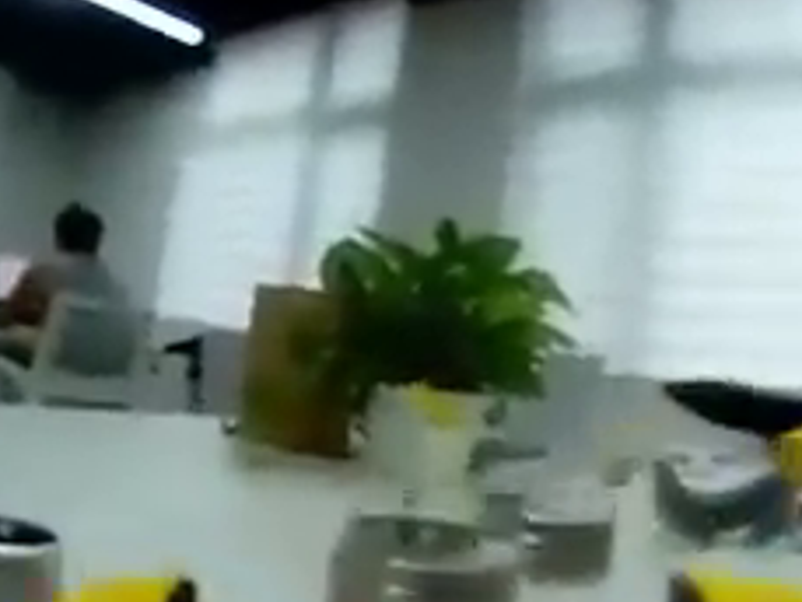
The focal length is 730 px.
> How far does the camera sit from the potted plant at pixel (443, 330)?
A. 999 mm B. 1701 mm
A
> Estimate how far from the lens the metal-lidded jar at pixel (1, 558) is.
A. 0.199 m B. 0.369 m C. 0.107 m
A
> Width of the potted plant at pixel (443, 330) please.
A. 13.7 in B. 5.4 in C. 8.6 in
A
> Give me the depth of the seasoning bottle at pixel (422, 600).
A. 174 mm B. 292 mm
A
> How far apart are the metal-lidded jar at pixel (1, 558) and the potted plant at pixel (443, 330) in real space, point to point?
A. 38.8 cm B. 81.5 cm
B
